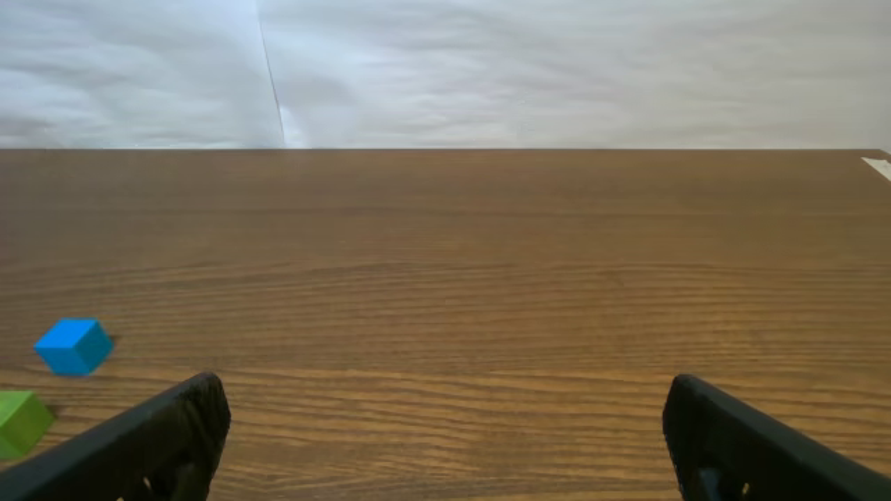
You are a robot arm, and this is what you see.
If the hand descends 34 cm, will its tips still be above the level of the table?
No.
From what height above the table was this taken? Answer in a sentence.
The lens's height over the table is 24.3 cm.
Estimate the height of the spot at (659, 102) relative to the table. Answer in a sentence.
Measured up from the table, the spot at (659, 102) is at 6.3 cm.
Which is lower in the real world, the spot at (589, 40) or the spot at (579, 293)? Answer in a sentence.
Of the spot at (589, 40) and the spot at (579, 293), the spot at (579, 293) is lower.
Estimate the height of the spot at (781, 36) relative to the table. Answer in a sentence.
The spot at (781, 36) is 13.8 cm above the table.
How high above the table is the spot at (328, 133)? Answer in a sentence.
Measured up from the table, the spot at (328, 133) is at 1.9 cm.
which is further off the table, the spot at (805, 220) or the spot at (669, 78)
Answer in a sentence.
The one that's higher is the spot at (669, 78).
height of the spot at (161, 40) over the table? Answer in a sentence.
The spot at (161, 40) is 13.7 cm above the table.
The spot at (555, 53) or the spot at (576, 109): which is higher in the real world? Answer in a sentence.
The one that's higher is the spot at (555, 53).
